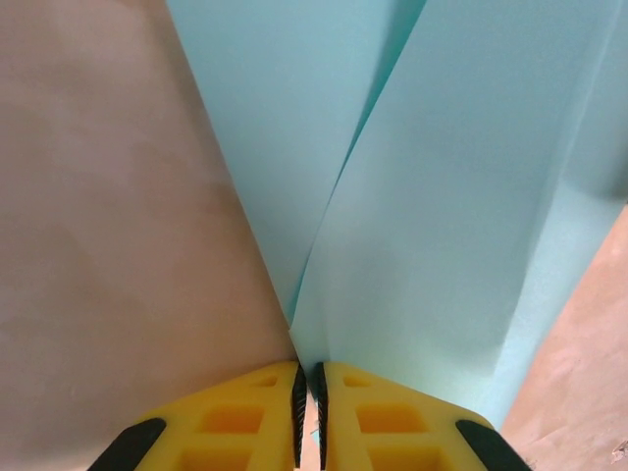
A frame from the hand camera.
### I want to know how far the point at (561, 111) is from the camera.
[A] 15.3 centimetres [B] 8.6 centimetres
B

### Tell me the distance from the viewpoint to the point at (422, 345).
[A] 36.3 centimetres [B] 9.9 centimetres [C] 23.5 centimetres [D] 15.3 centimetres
B

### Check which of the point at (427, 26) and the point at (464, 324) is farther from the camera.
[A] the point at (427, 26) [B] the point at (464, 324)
B

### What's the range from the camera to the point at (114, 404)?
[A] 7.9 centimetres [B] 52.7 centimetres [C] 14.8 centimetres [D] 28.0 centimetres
A

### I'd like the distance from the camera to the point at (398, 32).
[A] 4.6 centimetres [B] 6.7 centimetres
B

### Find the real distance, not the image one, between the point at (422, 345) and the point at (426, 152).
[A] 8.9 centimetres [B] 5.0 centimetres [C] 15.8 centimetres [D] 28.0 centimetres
B

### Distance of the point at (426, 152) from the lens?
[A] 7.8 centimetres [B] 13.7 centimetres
A

